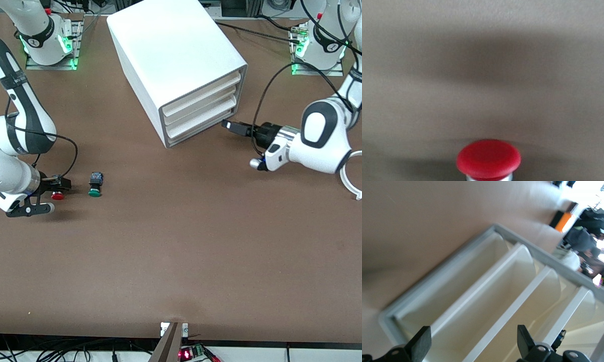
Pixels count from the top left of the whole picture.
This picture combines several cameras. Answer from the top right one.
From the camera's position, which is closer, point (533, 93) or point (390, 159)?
point (533, 93)

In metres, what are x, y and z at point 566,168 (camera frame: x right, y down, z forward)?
(0.056, 0.053, 0.195)

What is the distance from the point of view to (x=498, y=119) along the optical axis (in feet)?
0.626

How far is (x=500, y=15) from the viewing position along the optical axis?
0.174 m

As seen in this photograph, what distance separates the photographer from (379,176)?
0.210 m

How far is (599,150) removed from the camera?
19.0cm

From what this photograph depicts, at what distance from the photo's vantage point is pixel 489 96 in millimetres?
187

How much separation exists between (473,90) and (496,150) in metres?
0.041

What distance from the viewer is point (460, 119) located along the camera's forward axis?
0.634 feet

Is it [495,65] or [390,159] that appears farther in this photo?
[390,159]

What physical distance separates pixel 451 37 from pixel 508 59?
3.7 centimetres

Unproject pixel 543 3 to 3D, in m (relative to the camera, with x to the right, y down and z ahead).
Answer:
(0.035, -0.050, 0.170)

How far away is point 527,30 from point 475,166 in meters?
0.085

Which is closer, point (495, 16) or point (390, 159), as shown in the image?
point (495, 16)

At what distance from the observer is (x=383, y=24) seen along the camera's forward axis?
0.597 ft

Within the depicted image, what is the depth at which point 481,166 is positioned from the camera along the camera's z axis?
6.64 inches

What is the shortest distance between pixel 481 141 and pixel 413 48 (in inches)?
2.87
